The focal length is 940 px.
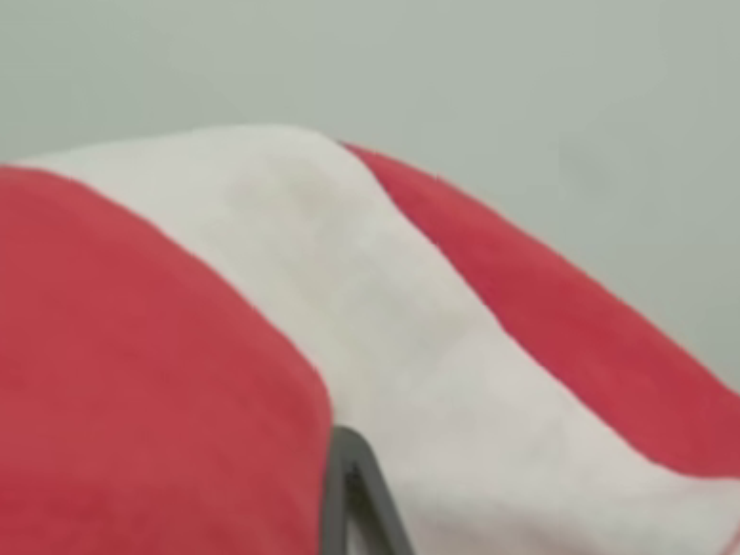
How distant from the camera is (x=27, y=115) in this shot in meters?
0.631

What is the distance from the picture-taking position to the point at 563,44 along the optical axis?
577 millimetres

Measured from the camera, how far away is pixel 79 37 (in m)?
0.608

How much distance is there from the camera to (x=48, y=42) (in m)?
0.612

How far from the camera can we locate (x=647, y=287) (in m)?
0.623

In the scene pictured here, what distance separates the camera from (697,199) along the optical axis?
1.968 ft

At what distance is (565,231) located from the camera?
2.021 ft

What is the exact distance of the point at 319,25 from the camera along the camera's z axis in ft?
1.932
